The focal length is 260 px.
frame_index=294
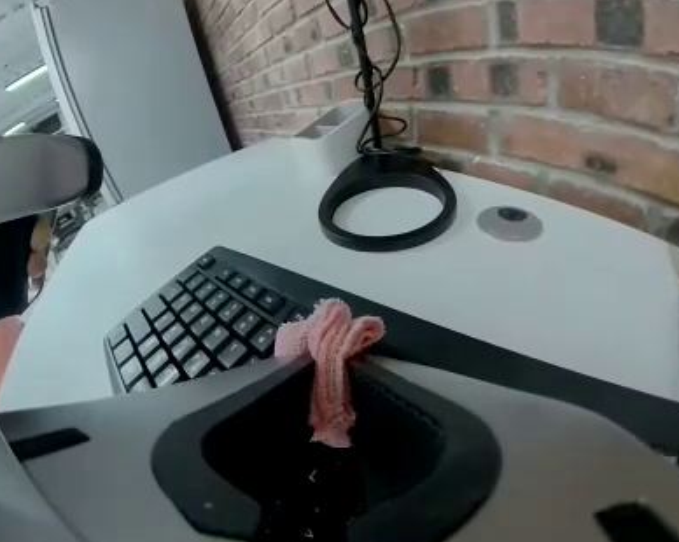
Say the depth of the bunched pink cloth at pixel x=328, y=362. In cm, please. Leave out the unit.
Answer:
10.4
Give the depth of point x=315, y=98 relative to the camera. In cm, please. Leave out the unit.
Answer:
47.0
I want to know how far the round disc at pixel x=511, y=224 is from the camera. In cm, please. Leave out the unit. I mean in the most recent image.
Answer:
20.9
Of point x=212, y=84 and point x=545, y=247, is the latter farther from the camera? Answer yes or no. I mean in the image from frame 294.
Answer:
No.
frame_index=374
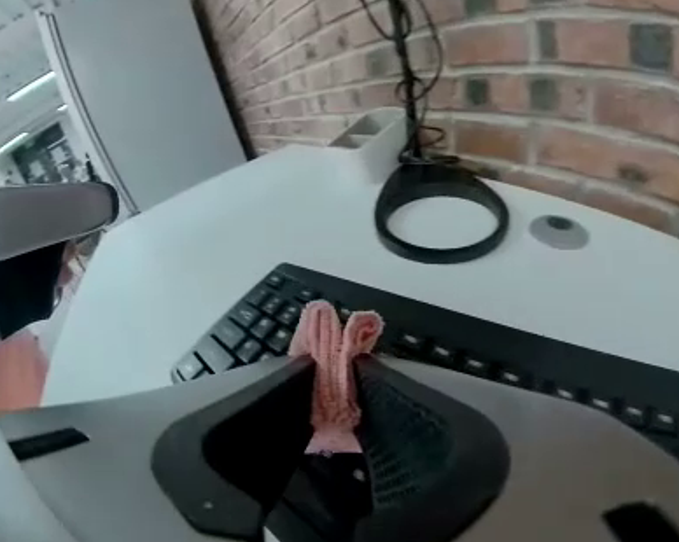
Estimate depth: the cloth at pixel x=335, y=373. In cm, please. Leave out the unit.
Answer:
10.5
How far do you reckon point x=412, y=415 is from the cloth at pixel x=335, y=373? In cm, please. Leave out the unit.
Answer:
3.8
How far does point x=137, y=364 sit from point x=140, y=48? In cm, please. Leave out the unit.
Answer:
103.3
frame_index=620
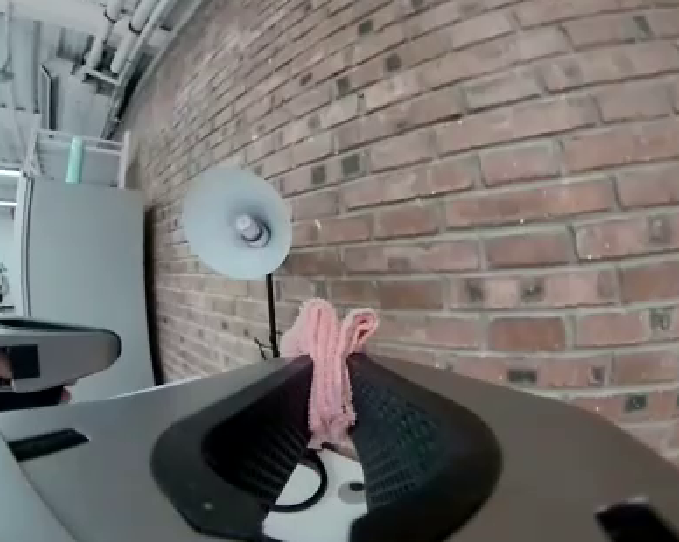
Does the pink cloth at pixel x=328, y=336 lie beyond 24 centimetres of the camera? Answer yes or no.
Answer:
No.
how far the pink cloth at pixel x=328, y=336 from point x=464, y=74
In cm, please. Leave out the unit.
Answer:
44.6
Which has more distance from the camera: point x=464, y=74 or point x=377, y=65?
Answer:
point x=377, y=65
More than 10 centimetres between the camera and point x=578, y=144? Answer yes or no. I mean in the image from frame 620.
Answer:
Yes.
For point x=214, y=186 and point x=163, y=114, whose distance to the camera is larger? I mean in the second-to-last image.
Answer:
point x=163, y=114
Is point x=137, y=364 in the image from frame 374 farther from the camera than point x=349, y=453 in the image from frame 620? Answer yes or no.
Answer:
No.
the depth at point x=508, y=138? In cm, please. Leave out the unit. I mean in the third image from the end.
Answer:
23.9
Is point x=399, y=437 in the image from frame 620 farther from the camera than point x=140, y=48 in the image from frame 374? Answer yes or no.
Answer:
No.
